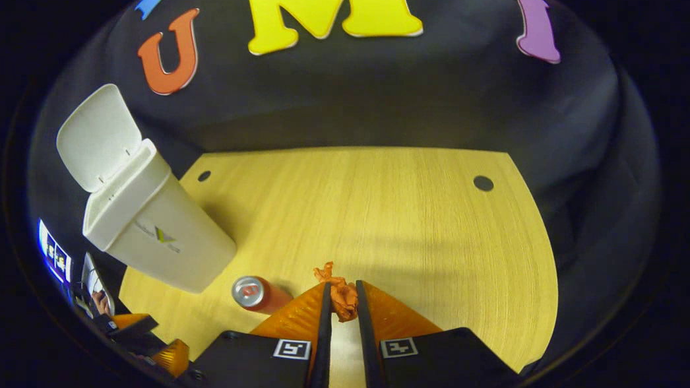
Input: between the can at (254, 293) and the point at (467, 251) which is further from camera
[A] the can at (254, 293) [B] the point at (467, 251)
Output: [B]
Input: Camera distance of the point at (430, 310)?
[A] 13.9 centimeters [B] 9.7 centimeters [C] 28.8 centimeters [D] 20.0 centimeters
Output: [C]
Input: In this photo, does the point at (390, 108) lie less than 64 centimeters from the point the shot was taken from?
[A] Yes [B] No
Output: [A]
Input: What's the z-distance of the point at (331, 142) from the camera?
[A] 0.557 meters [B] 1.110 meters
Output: [A]
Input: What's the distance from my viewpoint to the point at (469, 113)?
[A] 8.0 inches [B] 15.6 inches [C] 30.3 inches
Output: [B]
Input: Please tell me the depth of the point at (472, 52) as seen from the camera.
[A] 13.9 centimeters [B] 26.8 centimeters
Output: [B]
